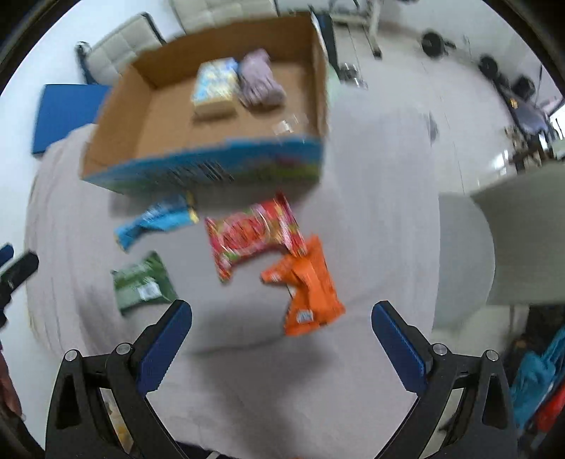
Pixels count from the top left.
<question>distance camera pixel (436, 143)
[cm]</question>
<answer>Depth: 95.6 cm.</answer>
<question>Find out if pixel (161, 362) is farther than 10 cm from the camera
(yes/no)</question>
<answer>No.</answer>
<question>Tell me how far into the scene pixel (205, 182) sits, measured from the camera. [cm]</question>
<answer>Looks like 26.6 cm.</answer>
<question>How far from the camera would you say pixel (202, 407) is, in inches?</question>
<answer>10.4 in from the camera.</answer>
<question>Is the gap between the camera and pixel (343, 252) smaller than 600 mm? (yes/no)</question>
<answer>Yes.</answer>
